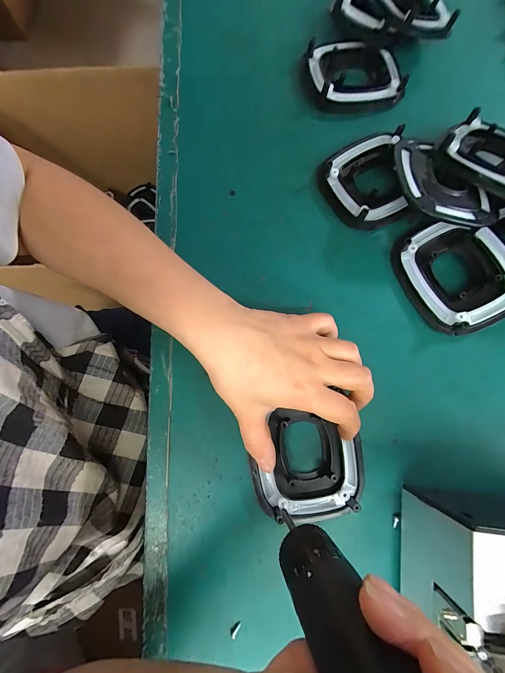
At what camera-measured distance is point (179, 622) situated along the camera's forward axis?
21.6 centimetres

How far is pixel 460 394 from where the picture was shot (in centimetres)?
25.8

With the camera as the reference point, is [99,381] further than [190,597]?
Yes

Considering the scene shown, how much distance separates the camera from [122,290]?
20.9 cm

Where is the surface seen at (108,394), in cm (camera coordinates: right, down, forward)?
(-17.6, 7.0, 34.5)

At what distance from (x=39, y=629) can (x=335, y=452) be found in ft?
1.338

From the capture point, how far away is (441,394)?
25.9cm

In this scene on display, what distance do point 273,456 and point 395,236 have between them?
9.40 inches

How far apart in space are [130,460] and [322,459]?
0.239 meters

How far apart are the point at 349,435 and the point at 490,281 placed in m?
0.190

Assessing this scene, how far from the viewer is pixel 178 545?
22.6cm

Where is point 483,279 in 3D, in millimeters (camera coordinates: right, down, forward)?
(210, -52, 257)

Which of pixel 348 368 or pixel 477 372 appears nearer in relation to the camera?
pixel 348 368

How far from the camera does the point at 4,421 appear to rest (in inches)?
8.24

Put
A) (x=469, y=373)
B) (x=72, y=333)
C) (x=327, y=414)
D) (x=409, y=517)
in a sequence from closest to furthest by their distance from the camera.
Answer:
(x=327, y=414), (x=409, y=517), (x=469, y=373), (x=72, y=333)

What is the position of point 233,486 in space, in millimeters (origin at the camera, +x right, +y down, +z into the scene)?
(-16, 125, 236)

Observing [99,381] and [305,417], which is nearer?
[305,417]

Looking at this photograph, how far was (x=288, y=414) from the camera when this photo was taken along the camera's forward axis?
244 millimetres

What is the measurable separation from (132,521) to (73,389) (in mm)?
166

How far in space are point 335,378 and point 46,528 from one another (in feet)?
0.893

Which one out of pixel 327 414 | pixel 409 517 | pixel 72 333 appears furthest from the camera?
pixel 72 333

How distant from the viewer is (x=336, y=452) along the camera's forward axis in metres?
0.237

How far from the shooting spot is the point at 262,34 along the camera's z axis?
0.344 m
